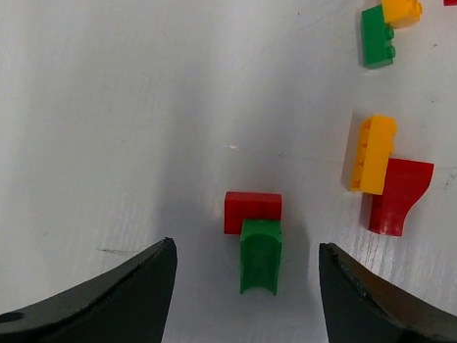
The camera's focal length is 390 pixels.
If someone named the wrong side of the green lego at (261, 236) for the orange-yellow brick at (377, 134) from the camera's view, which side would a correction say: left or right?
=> Right.
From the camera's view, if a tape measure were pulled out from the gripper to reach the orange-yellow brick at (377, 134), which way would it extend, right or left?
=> Right.
